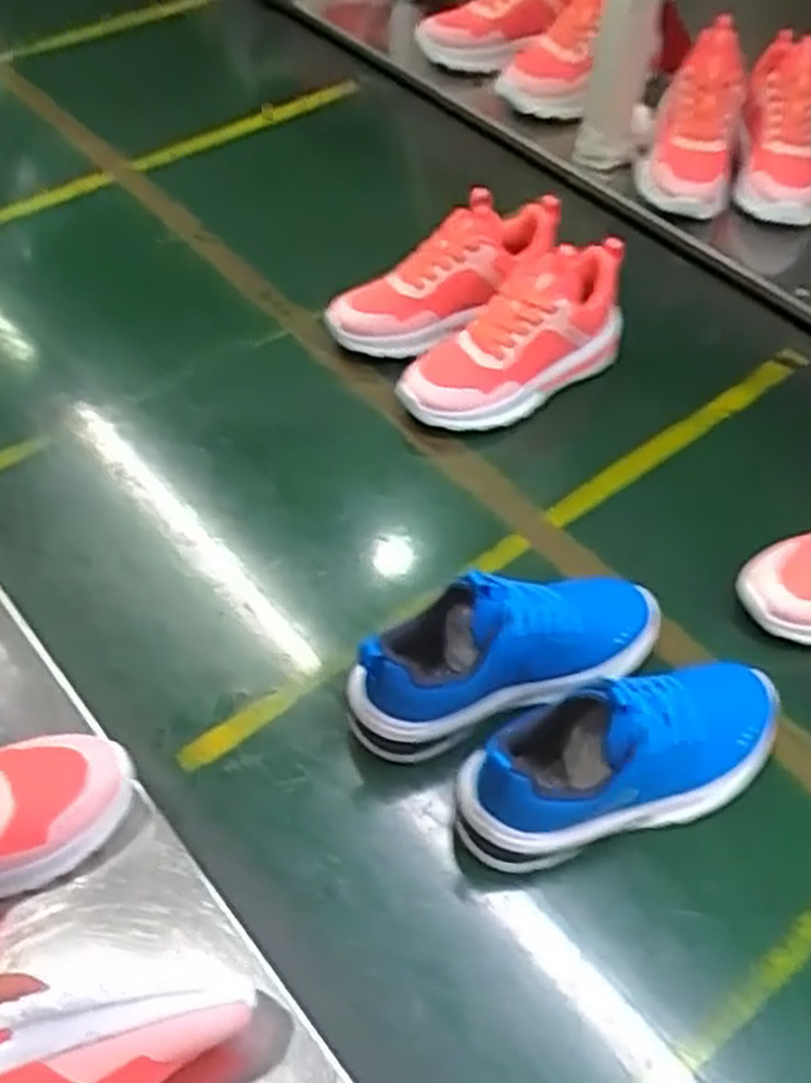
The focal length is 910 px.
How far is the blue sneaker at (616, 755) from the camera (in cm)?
58.6
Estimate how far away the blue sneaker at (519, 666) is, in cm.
61.9
